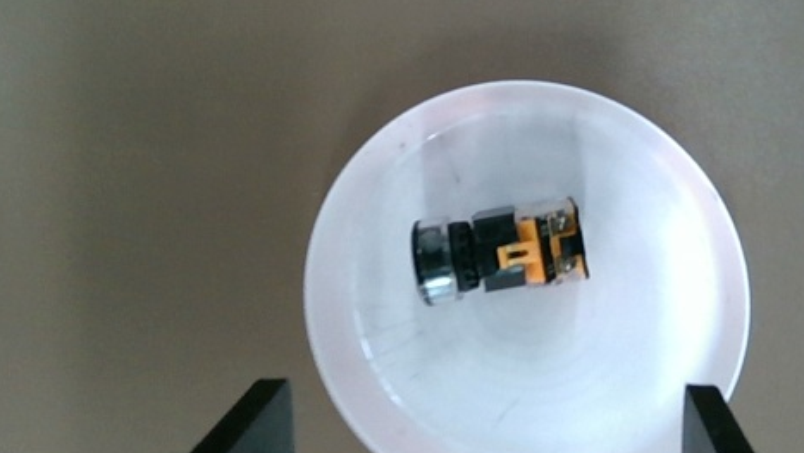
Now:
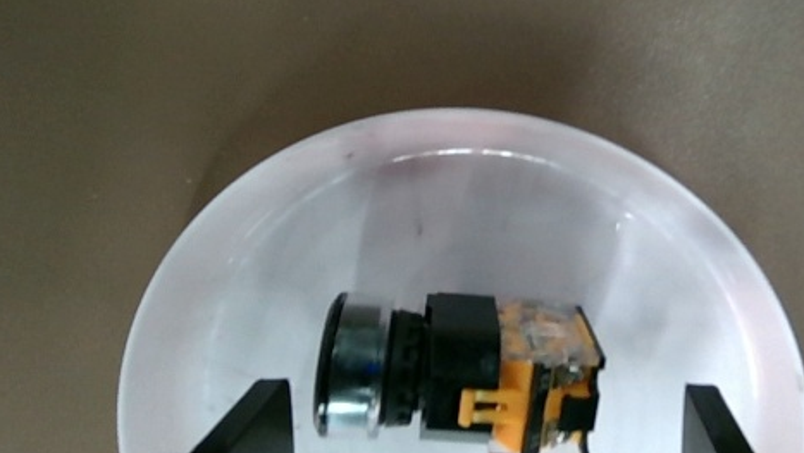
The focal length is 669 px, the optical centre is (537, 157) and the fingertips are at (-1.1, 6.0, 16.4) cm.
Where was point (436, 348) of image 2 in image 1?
[476, 230]
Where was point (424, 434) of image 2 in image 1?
[485, 285]
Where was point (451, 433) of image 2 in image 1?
[502, 283]
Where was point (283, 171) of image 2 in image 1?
[363, 165]
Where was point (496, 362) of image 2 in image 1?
[513, 226]
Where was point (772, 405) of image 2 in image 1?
[706, 220]
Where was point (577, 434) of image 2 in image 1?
[579, 261]
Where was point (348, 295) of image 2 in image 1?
[420, 222]
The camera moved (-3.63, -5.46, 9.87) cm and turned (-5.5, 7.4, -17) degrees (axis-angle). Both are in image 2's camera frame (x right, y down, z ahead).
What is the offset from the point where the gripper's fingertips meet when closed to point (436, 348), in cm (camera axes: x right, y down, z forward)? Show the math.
Match in image 1: (476, 230)
Lens distortion: small
Corrected for the turn = (476, 230) rotated by (5.5, -7.4, 17) degrees = (379, 133)
Shift in y = 133 - 348 = -215 px
Pixels from centre = 133 - 157 = -24 px
Depth = (focal length × move down - pixels from centre × move ahead) / shift = (669 × (-5.46) - (-24) × 9.87) / (-215) = (-3652.74 - (-236.88)) / (-215) = -3415.86 / (-215) = 15.9 cm
Right of the camera = (x - centre x) × depth / focal length = (436 - 537) × 15.9 / 669 = -2.4 cm
Down from the camera = (y - centre y) × depth / focal length = (348 - 157) × 15.9 / 669 = 4.5 cm
Offset = (right, down, depth) - fingertips = (-2.4, 4.5, 15.9) - (-1.1, 6.0, 16.4) = (-1.3, -1.5, -0.5) cm
Would the fingertips close on that exact spot? maybe
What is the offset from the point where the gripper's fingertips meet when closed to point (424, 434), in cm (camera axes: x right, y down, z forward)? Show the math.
Match in image 1: (485, 285)
Lens distortion: small
Corrected for the turn = (485, 285) rotated by (5.5, -7.4, 17) degrees = (373, 189)
Shift in y = 189 - 434 = -245 px
Pixels from centre = 189 - 157 = 32 px
Depth = (focal length × move down - pixels from centre × move ahead) / shift = (669 × (-5.46) - 32 × 9.87) / (-245) = (-3652.74 - 315.84) / (-245) = -3968.58 / (-245) = 16.2 cm
Right of the camera = (x - centre x) × depth / focal length = (424 - 537) × 16.2 / 669 = -2.7 cm
Down from the camera = (y - centre y) × depth / focal length = (434 - 157) × 16.2 / 669 = 6.7 cm
Offset = (right, down, depth) - fingertips = (-2.7, 6.7, 16.2) - (-1.1, 6.0, 16.4) = (-1.6, 0.7, -0.2) cm
Would the fingertips close on that exact spot? yes
